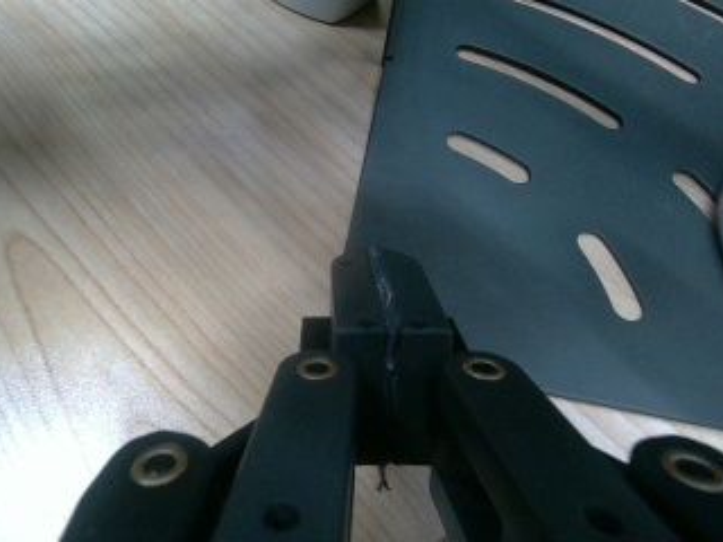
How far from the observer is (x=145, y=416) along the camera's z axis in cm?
9.8

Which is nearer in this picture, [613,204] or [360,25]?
[613,204]

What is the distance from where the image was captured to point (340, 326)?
76mm

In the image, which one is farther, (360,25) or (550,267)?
(360,25)

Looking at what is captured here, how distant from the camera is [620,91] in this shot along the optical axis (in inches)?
6.50

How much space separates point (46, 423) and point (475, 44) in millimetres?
167

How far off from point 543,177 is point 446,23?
71mm

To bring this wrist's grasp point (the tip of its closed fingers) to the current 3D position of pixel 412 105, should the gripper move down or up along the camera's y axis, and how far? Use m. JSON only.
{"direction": "up", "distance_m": 0.057}

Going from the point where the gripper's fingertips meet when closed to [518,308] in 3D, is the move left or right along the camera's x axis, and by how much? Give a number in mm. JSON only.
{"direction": "right", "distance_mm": 37}

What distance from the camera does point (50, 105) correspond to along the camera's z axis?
0.137 meters

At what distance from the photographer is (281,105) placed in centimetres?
14.7

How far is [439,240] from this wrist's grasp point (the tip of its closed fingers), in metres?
0.028

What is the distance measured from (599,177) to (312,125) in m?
0.084

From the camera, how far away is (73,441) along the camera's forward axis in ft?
0.309

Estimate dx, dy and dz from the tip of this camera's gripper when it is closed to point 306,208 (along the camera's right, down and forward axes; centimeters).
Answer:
(-1.4, -2.3, 1.6)

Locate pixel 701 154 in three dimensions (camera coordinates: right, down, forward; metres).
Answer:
(0.101, -0.035, 0.154)

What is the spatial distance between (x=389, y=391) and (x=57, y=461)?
2.72 inches

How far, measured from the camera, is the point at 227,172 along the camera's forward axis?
132 millimetres

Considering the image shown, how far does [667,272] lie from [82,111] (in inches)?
6.53

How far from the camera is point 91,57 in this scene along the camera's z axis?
14.8 cm

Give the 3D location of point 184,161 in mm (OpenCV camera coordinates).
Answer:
(-49, -30, 132)

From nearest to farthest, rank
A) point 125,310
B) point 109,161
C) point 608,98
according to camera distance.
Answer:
point 125,310 → point 109,161 → point 608,98

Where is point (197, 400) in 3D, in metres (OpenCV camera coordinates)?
(-0.035, 0.027, 0.101)

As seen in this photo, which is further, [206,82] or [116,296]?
[206,82]

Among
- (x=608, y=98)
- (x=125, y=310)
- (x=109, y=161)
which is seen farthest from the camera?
(x=608, y=98)

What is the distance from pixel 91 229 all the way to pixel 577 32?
173 mm

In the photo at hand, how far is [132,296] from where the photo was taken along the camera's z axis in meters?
0.111
